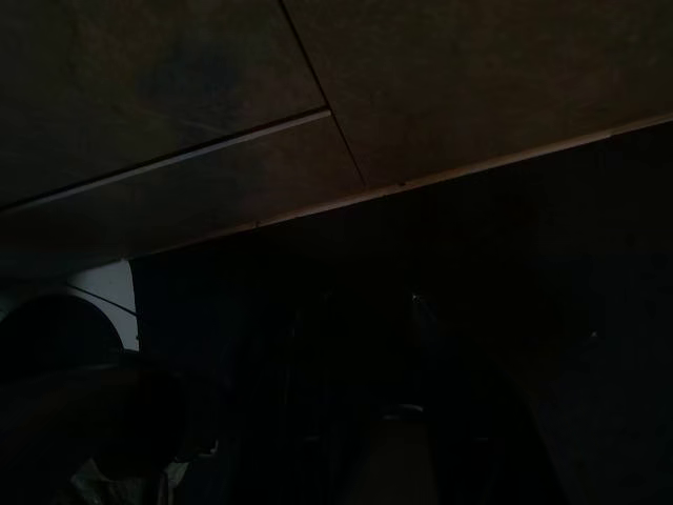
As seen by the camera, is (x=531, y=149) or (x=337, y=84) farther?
(x=531, y=149)

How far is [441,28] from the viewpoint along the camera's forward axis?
1.013ft

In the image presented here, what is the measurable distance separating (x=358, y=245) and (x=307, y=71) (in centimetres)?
30.8

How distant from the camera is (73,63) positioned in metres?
0.266

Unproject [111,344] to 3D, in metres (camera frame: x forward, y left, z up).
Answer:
(0.676, 0.366, -0.156)

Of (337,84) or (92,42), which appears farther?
(337,84)

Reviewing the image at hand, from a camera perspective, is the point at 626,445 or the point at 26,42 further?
the point at 626,445

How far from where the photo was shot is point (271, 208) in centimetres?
58.8

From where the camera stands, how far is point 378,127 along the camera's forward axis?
428 millimetres

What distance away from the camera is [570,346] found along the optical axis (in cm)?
52.4

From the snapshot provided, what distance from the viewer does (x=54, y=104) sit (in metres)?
0.298

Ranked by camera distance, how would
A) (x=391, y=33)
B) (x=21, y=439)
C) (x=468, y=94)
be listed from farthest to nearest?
1. (x=468, y=94)
2. (x=391, y=33)
3. (x=21, y=439)

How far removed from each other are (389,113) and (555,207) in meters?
0.295

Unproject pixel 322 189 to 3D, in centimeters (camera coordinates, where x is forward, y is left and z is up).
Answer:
(56.0, 2.3, 7.6)

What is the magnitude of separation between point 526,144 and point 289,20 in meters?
0.394

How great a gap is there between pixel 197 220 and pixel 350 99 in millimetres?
304

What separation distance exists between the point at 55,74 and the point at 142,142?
97 mm

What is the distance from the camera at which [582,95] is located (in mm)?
449

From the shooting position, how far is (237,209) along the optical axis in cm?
56.6

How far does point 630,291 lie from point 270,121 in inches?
18.81

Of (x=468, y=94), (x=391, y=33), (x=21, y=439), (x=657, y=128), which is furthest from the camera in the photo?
(x=657, y=128)

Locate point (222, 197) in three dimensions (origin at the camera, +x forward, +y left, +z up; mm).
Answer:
(515, 143, 61)

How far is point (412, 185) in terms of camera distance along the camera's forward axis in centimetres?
60.1
